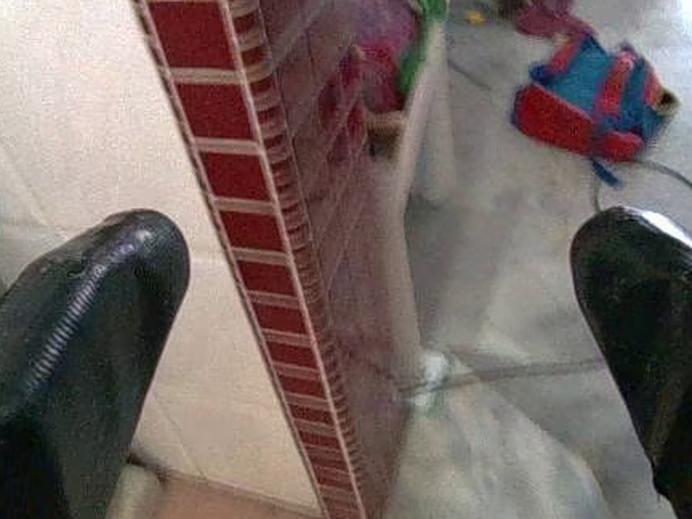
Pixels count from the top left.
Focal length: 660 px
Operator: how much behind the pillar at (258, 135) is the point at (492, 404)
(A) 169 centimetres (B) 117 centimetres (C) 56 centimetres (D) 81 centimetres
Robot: (C)
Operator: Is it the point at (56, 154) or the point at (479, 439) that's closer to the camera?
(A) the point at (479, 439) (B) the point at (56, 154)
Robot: (B)
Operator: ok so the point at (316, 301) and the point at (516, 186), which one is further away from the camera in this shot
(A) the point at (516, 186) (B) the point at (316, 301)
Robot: (A)
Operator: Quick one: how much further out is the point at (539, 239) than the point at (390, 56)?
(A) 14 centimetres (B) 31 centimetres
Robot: (B)
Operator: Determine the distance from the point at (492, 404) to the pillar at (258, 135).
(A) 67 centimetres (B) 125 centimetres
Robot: (A)
